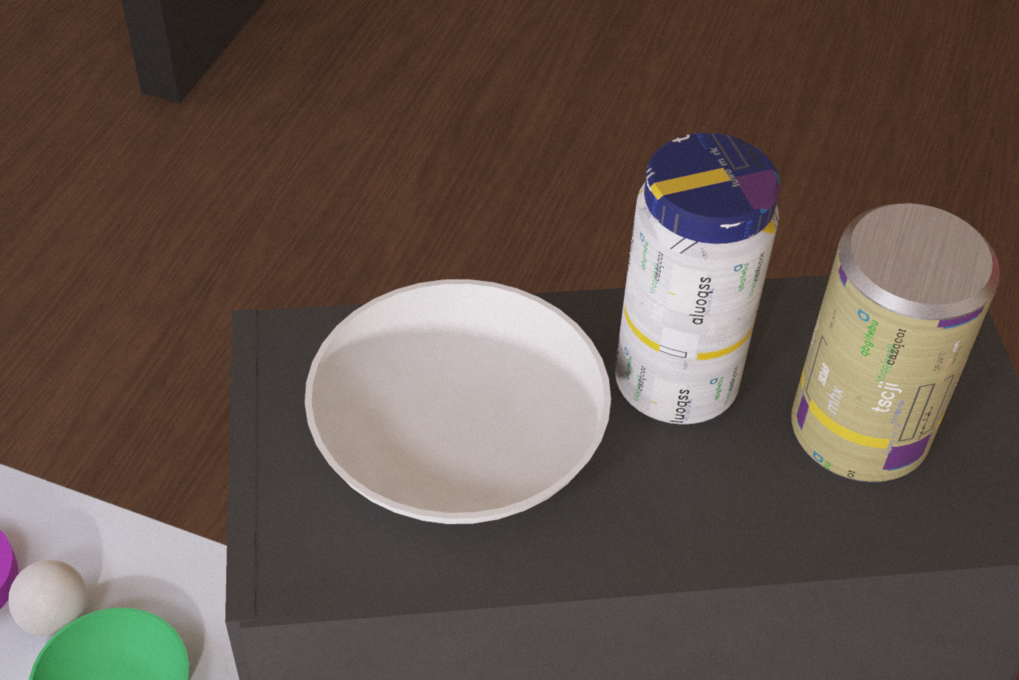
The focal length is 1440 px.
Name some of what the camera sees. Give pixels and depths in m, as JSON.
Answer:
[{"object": "jar", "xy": [696, 275], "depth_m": 0.604}, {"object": "can", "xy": [892, 339], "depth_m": 0.591}]

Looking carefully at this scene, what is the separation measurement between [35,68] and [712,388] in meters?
2.444

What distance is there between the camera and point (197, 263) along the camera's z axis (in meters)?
2.486

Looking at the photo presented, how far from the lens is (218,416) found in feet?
7.460

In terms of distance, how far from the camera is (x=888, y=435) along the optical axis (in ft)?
2.089

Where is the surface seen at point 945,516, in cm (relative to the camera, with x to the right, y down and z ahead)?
(19.9, 8.0, 65.8)

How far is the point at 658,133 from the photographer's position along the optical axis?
274.0 cm

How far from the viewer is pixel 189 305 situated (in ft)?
7.952

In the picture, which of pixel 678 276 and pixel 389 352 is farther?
pixel 389 352

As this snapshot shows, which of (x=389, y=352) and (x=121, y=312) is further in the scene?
(x=121, y=312)

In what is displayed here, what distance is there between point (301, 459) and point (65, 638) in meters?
0.681

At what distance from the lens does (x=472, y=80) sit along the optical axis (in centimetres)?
282.6

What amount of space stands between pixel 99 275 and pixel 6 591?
123.8 cm

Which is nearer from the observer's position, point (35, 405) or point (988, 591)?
point (988, 591)

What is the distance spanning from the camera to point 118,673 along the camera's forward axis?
49.49 inches

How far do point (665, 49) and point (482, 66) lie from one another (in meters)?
0.374

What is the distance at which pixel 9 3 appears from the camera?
2.946m

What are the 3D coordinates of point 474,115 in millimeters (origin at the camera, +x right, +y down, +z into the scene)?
(-68, -429, 2758)
